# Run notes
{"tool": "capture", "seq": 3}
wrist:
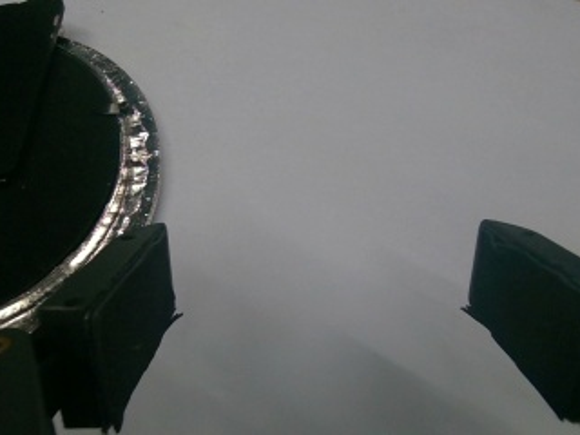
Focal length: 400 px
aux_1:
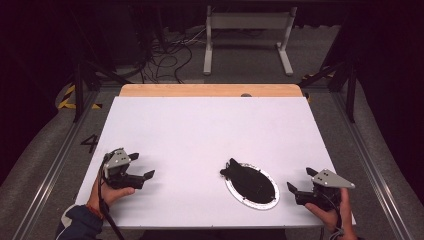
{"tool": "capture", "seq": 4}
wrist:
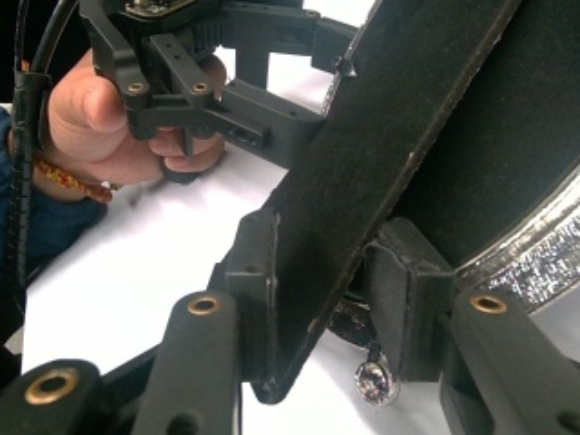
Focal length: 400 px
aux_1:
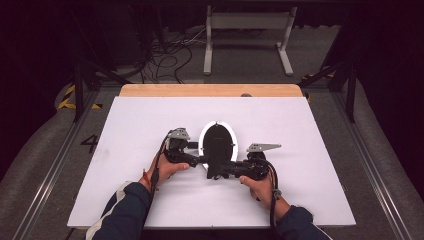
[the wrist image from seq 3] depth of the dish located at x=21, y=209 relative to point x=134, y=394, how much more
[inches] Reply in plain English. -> Relative to the camera, the dish located at x=21, y=209 is deeper than point x=134, y=394 by 1.2 inches.
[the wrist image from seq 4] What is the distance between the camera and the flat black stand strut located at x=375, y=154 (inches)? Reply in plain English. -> As far as I can tell, the flat black stand strut located at x=375, y=154 is 3.7 inches from the camera.
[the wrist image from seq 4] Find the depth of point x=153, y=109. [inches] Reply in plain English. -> The scene depth at point x=153, y=109 is 6.6 inches.
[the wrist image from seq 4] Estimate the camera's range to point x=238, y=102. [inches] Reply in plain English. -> The scene depth at point x=238, y=102 is 6.1 inches.
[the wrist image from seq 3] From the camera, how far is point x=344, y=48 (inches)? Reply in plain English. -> The camera is separated from point x=344, y=48 by 9.5 inches.
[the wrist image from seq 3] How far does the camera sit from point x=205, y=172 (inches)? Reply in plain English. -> Point x=205, y=172 sits 6.4 inches from the camera.
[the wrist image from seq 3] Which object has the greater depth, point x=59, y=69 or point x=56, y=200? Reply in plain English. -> Looking at point x=59, y=69 and point x=56, y=200, the one further back is point x=59, y=69.
